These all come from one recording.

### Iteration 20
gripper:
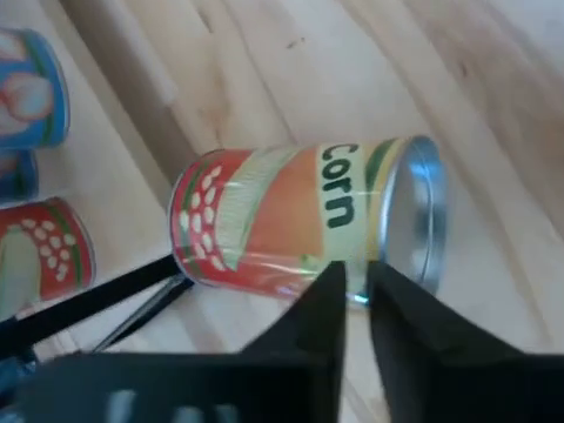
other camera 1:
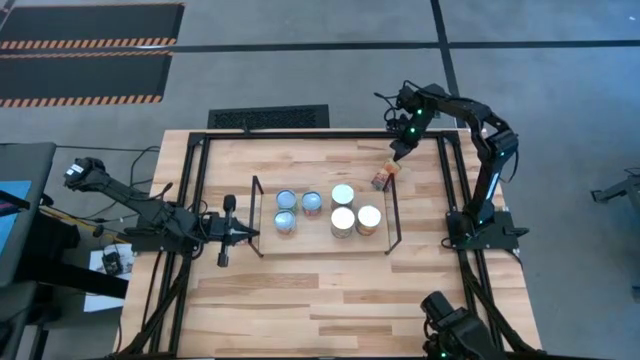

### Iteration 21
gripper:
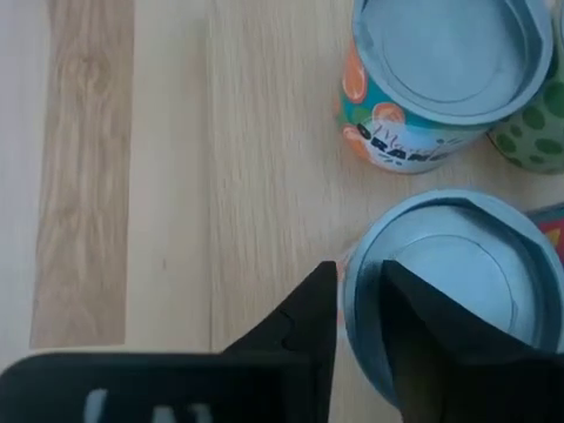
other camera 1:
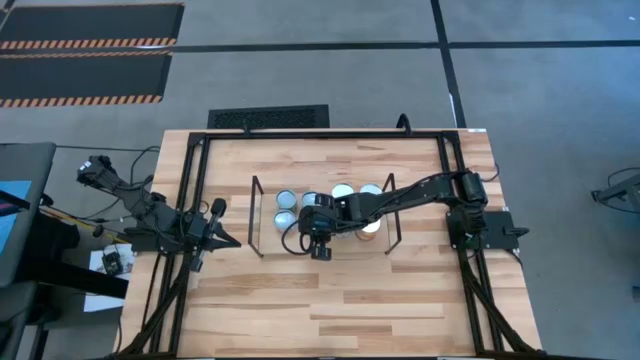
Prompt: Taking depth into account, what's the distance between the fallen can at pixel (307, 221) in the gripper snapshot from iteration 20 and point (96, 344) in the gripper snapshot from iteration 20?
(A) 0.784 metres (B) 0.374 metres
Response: B

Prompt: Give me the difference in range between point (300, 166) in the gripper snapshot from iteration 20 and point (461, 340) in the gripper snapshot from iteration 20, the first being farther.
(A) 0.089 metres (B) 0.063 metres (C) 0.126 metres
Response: B

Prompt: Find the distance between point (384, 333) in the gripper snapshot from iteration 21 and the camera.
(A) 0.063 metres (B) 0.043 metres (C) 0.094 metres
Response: C

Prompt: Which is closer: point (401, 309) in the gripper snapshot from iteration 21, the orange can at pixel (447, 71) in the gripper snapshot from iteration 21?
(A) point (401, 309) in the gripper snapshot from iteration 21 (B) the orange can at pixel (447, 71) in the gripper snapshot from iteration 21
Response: A

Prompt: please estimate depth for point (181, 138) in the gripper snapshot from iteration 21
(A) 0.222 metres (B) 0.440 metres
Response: A

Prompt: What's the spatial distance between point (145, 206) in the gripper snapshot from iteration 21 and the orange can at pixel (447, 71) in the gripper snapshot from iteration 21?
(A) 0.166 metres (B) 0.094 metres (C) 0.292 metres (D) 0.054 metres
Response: A

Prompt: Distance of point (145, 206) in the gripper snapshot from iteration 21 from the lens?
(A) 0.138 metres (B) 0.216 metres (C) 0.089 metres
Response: B

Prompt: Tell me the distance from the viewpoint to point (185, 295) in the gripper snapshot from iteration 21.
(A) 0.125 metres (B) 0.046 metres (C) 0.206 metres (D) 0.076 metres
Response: C

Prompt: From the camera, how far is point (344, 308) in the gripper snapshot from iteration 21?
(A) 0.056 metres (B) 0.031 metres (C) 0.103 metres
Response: C

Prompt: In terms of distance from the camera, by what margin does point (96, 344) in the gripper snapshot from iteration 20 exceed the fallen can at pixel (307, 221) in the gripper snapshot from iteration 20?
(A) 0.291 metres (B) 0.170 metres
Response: A

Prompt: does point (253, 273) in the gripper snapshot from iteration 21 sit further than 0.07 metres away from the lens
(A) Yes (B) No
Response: A

